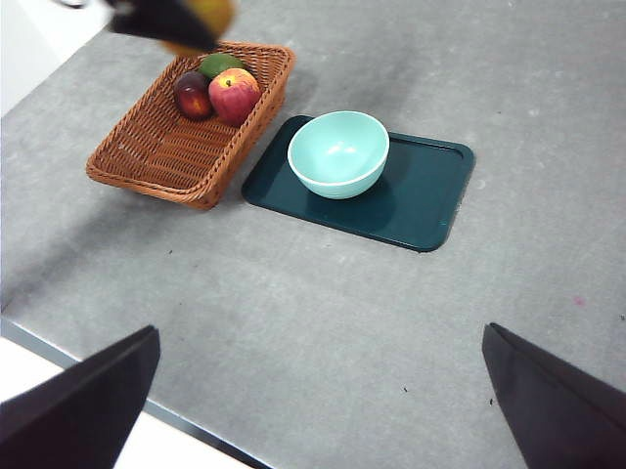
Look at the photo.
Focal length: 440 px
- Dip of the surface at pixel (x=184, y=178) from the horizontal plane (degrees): 0
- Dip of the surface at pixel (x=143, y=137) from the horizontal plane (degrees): 75
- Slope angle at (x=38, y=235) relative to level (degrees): 0
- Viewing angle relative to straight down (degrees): 36
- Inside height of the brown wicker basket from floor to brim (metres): 0.057
